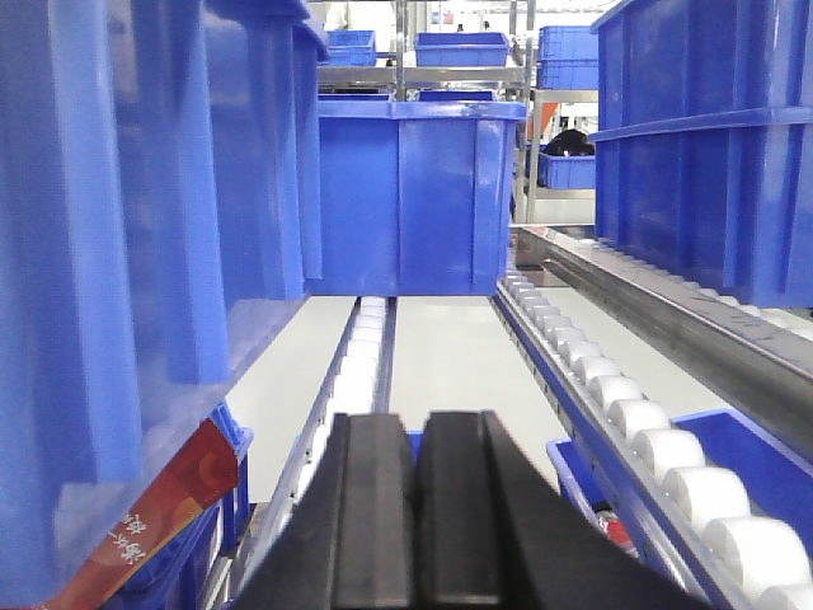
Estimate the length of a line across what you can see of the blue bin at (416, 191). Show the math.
True size ~ 17.5 cm
Endpoints: (414, 294), (419, 102)
Size in pixels = sqrt((419 - 414)**2 + (294 - 102)**2) = 192 px
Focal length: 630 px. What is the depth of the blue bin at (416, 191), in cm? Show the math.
Distance = focal length * true size / size in pixels = 630 * 17.5 / 192 = 57.4 cm
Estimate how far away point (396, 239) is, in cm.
57.9
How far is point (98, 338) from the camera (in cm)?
16.4
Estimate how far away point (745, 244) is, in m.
0.569
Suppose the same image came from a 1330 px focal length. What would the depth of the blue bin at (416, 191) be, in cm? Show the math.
Distance = focal length * true size / size in pixels = 1330 * 17.5 / 192 = 121.2 cm
